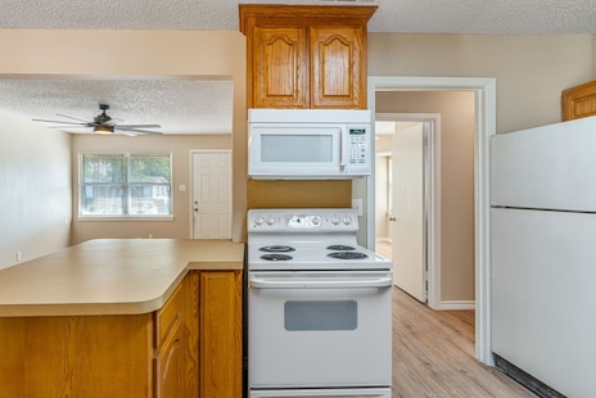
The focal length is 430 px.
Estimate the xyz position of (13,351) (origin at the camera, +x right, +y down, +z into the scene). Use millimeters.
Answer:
(-935, 500, 1324)

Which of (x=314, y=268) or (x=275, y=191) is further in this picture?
(x=275, y=191)

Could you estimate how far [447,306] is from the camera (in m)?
4.48

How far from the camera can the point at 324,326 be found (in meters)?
2.11

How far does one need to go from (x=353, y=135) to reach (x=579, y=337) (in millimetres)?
1547

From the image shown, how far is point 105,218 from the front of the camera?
7669 millimetres

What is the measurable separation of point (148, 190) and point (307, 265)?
254 inches

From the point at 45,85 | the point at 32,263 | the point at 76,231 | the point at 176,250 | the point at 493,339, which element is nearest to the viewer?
the point at 32,263

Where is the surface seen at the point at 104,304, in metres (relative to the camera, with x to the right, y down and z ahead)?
(-0.59, 0.32, 1.26)

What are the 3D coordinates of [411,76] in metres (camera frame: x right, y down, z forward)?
(0.77, -0.84, 3.11)

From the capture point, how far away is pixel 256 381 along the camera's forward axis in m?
2.08

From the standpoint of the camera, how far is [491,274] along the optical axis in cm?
313

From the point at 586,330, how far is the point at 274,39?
7.43ft

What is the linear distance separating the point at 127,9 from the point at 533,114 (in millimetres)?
2803

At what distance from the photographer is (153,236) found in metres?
7.71

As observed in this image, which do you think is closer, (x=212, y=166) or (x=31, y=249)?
(x=31, y=249)

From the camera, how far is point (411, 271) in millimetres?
4972

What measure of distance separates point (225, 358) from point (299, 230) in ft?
2.97

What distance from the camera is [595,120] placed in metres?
2.27

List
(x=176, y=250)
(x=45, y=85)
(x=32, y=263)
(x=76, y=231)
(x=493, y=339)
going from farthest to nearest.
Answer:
(x=76, y=231), (x=45, y=85), (x=493, y=339), (x=176, y=250), (x=32, y=263)

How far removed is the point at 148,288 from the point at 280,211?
134 centimetres

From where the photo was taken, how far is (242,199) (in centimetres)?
290

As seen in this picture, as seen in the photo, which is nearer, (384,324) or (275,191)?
(384,324)
